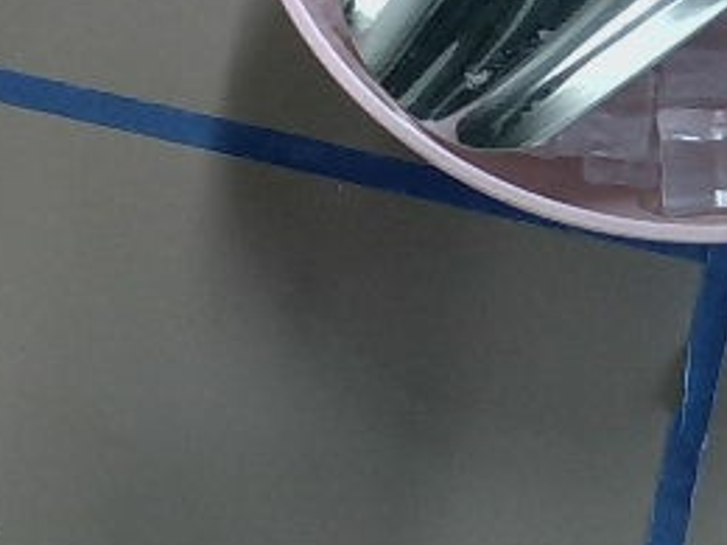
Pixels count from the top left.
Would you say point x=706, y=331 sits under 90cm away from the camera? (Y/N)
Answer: Y
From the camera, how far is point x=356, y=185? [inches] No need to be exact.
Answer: 15
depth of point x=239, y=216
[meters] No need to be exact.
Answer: 0.37
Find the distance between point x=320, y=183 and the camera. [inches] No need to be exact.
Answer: 15
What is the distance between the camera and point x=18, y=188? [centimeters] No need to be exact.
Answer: 37
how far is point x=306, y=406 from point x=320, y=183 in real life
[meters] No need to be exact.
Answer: 0.06
